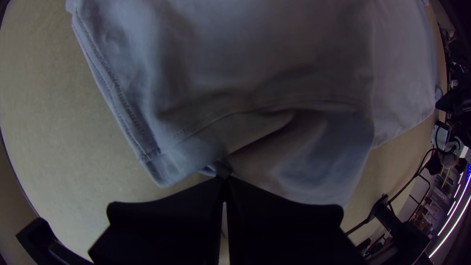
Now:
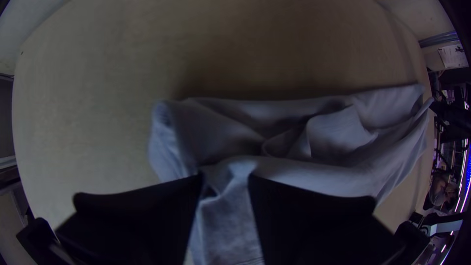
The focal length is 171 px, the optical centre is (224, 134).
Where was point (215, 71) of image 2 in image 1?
out of view
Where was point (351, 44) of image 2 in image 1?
out of view
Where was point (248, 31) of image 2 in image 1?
out of view
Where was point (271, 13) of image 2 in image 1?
out of view
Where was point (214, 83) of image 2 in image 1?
out of view
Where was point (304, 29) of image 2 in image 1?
out of view
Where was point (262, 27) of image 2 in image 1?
out of view
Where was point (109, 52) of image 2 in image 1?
out of view
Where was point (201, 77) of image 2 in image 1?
out of view
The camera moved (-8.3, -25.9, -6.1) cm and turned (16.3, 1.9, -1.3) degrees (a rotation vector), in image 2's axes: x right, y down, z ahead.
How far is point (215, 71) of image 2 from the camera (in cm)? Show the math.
Same point in image 1: out of view, so can't triangulate
Depth ≈ 14.2 cm
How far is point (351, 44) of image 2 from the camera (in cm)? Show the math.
Same point in image 1: out of view, so can't triangulate
Depth ≈ 16.3 cm
